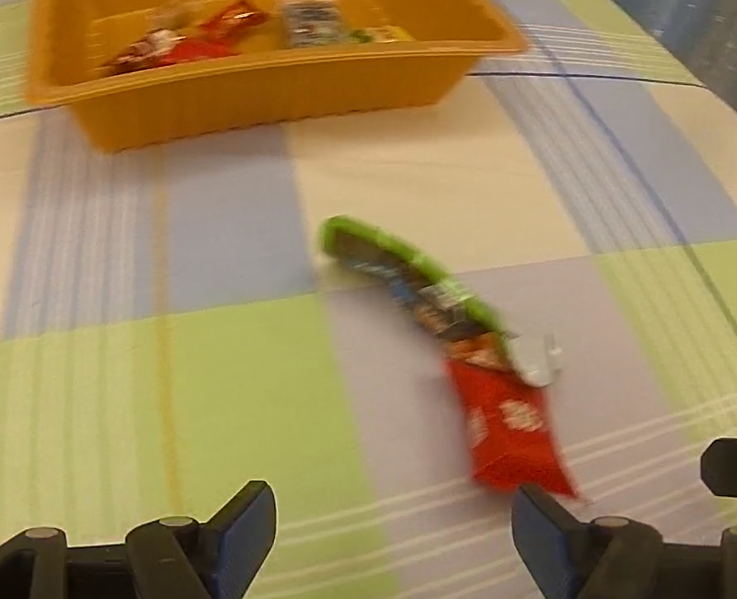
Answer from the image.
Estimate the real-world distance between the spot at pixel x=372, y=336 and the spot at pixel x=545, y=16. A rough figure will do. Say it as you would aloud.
Sixteen inches.
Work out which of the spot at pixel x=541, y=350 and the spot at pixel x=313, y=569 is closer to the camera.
The spot at pixel x=313, y=569.
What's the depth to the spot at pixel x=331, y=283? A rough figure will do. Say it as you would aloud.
Eleven inches.
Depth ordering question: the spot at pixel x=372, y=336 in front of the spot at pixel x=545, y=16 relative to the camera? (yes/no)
Yes.
